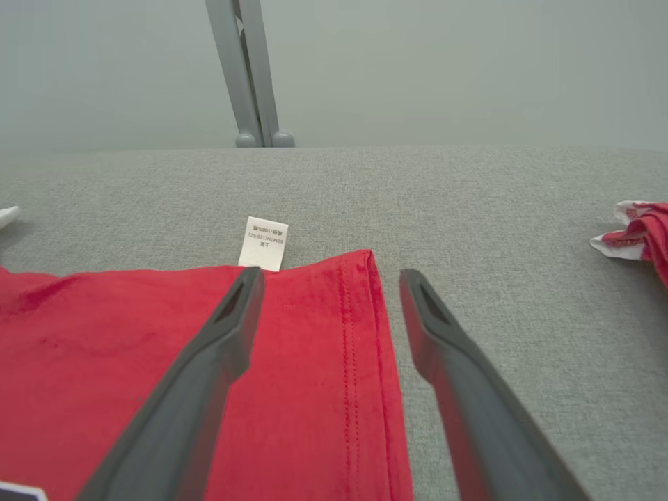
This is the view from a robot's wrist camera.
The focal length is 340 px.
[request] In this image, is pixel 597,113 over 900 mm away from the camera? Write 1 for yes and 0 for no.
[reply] 0
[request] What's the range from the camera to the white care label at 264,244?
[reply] 214 mm
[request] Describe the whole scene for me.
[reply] A piece of red fabric with a stitched edge and a small white tag lies on a grey speckled surface, beneath the blurry dark fingers of a gripper. More red and white material is partly visible at the right edge. Behind the surface is a plain pale grey background with grey metal-looking posts.
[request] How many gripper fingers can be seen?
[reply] There are two gripper fingers.
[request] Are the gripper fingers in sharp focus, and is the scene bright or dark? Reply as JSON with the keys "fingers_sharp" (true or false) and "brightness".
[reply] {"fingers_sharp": false, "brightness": "bright"}
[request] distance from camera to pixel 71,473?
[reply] 140 mm
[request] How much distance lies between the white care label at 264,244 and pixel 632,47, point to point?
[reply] 654 mm
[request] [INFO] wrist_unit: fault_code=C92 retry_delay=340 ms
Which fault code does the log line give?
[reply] Fault code C92
